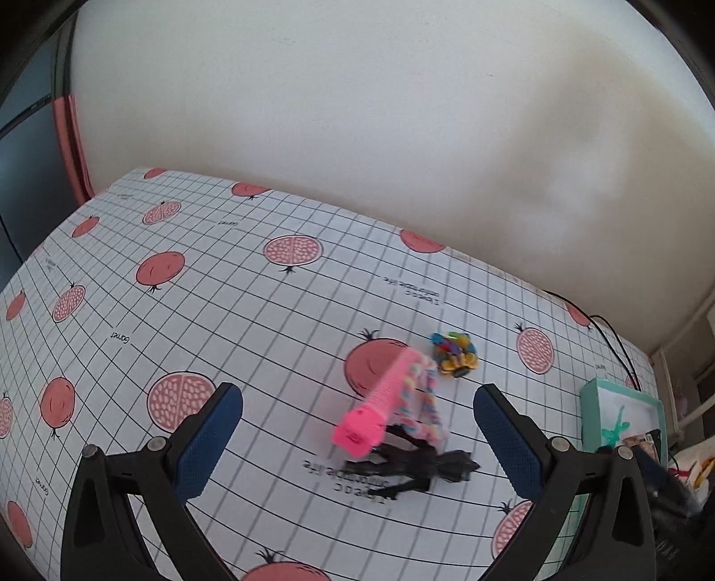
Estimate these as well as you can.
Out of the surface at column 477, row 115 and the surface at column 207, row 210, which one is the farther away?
the surface at column 207, row 210

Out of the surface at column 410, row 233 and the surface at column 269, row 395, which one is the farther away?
the surface at column 410, row 233

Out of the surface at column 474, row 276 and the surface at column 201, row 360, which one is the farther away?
the surface at column 474, row 276

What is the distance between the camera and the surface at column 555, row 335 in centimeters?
approx. 30.5 cm

